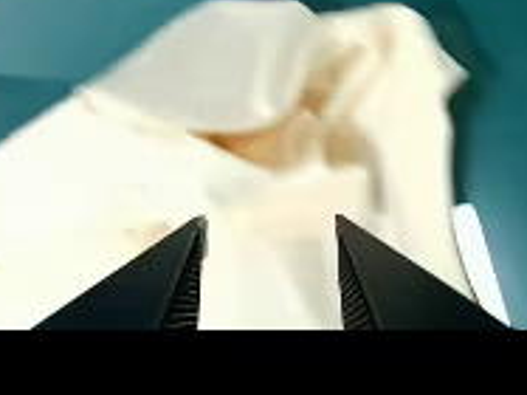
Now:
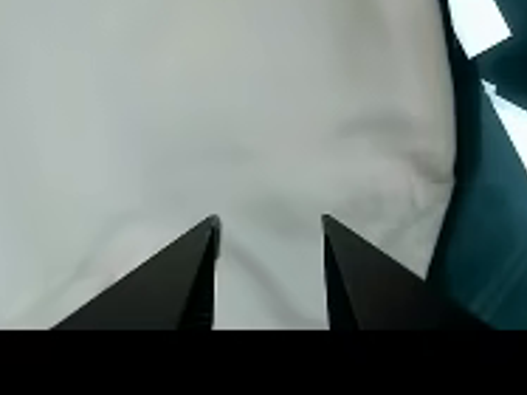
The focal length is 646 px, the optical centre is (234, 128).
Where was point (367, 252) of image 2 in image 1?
on the gripper
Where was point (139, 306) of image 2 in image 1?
on the gripper
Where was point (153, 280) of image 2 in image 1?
on the gripper
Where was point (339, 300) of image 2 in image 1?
on the gripper
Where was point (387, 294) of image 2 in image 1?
on the gripper
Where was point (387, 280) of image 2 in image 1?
on the gripper
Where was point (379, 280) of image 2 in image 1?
on the gripper
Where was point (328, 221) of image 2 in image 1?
on the gripper
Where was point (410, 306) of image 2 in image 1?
on the gripper
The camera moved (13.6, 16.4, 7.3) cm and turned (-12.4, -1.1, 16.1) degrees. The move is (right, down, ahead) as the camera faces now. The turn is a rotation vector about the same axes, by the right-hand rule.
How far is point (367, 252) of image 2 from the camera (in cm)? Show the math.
Match in image 1: it moves with the camera, so can't triangulate
Depth ≈ 16.4 cm
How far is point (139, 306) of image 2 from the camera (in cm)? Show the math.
Match in image 1: it moves with the camera, so can't triangulate
Depth ≈ 13.6 cm
